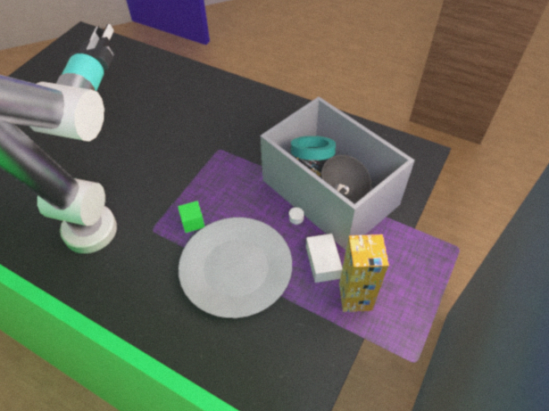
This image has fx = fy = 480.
**Question:** Distance from the block near column 323, row 258 to the bowl near column 347, row 176, in meters? Reply in plain English.
**Answer:** About 0.24 m apart.

**Question:** Is pixel column 429, row 232 in front of the cylinder near column 295, row 216, as seen from the camera? (yes/no)
**Answer:** no

**Question:** Estimate the true distance between pixel column 473, row 115 and the cylinder near column 295, row 216. Measure in meters. Reply in plain English.
**Answer:** About 1.64 m apart.

**Question:** Along the viewing direction, how far away is the bowl near column 347, row 176, in meters? Reply in plain English.
**Answer:** 1.21 m, roughly.

**Question:** Along the viewing direction, how far away is the block near column 323, row 258, in meters? Reply in plain English.
**Answer:** Close to 1.09 m.

**Question:** Estimate the camera's range to pixel column 333, row 242. Measure in meters. Reply in plain English.
**Answer:** It's 1.11 m away.

